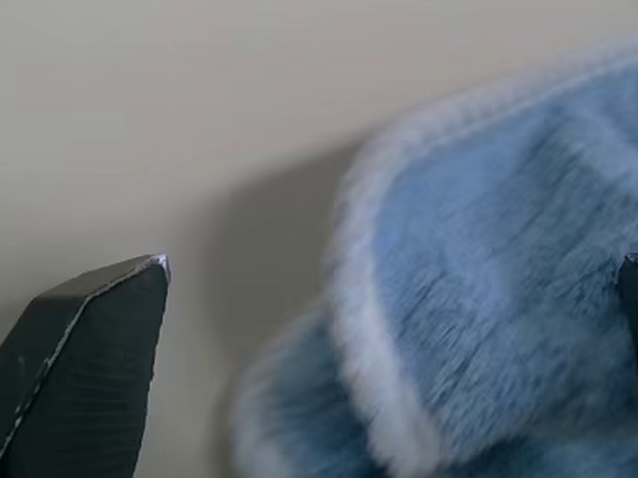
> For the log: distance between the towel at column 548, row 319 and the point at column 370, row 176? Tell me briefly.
Just about 3.7 centimetres.
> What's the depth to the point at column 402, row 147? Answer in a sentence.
It's roughly 11.3 centimetres from the lens.
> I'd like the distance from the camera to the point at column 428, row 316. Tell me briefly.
Close to 9.6 centimetres.
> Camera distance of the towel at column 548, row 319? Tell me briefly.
9.8 centimetres, roughly.
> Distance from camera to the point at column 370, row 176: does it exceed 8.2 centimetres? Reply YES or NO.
YES.
